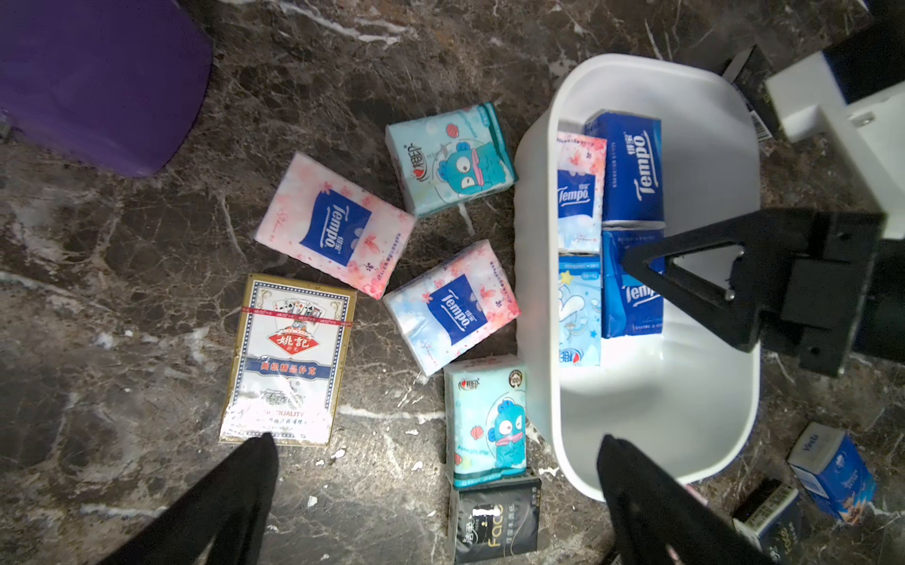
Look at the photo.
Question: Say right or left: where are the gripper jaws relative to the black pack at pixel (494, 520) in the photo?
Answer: left

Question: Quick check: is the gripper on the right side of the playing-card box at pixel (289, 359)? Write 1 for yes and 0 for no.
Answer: 1

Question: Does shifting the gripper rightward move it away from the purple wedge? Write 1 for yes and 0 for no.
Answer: 1

